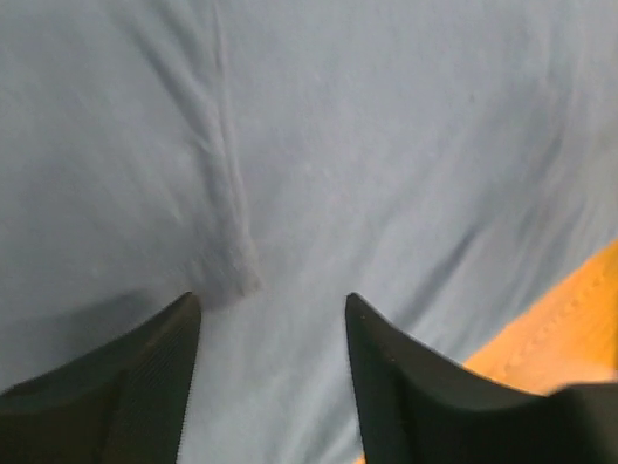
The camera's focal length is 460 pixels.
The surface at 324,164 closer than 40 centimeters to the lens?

Yes.

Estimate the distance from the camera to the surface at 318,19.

18.9 centimeters.

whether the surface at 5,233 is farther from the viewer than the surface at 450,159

No.

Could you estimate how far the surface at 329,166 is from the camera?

20.7 centimeters.

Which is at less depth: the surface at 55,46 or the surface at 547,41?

The surface at 55,46.

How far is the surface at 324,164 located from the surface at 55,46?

11.3 centimeters.

